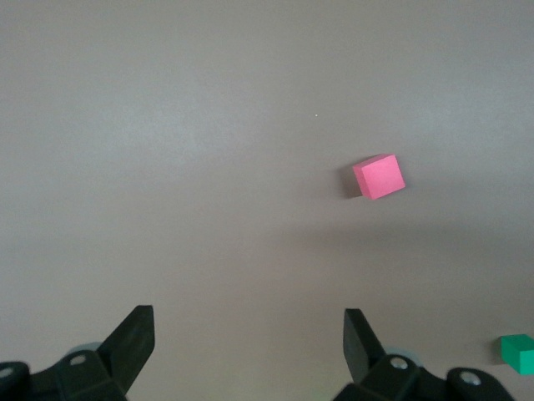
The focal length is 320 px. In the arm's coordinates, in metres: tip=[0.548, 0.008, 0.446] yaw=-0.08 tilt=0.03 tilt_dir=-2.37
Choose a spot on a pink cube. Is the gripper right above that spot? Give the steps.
Pink cube: at (379, 175)
Where the gripper would land: (269, 209)
Error right in the image ~ 0.186 m
Error up in the image ~ 0.062 m
Image right, in the arm's axes = (cos(yaw), sin(yaw)) = (cos(-0.08), sin(-0.08)) = (0.997, -0.080)
Image up, in the arm's axes = (-sin(yaw), cos(yaw)) = (0.080, 0.997)
Move = error right * image right + error up * image up = 0.186 * (0.997, -0.080) + 0.062 * (0.080, 0.997) = (0.190, 0.047) m
New position = tip + move = (0.548, 0.008) + (0.190, 0.047) = (0.738, 0.055) m
Length of the move = sqrt(0.190**2 + 0.047**2) = 0.196 m
Lined up (within 0.02 m)? 0.196 >= 0.02, so no
